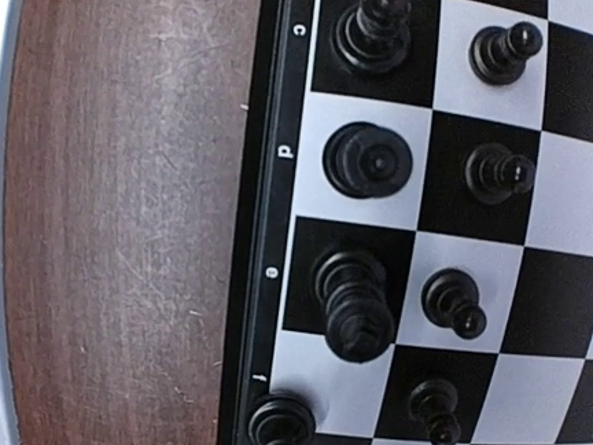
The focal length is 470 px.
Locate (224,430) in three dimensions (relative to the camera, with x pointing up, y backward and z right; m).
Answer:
(-0.063, -0.131, -0.021)

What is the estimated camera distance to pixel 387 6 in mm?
80

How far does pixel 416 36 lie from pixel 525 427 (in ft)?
0.393

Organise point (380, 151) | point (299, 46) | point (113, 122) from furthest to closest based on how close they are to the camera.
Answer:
point (113, 122) → point (299, 46) → point (380, 151)

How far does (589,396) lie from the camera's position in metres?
0.123

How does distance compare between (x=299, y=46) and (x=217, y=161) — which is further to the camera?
(x=217, y=161)

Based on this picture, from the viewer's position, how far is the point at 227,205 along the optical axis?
13.6 cm

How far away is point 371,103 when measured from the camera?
11.4 centimetres

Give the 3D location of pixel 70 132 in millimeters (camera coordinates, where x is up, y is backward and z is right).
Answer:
(29, -135, -72)

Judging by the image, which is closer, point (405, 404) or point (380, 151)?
point (380, 151)

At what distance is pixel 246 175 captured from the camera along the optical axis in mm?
119

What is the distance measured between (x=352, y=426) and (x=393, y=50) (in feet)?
0.337

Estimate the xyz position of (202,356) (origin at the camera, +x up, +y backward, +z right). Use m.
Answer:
(-0.043, -0.144, -0.030)

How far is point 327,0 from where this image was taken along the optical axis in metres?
0.111

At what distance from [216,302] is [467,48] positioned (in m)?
0.103

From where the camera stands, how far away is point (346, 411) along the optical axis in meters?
0.127

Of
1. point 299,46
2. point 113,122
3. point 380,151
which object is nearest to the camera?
point 380,151

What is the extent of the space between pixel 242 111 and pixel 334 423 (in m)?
0.095

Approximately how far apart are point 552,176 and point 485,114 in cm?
2.6

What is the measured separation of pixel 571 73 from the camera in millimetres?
110

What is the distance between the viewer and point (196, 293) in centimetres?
14.1

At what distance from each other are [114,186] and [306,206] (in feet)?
0.204

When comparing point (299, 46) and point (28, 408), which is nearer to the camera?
point (299, 46)
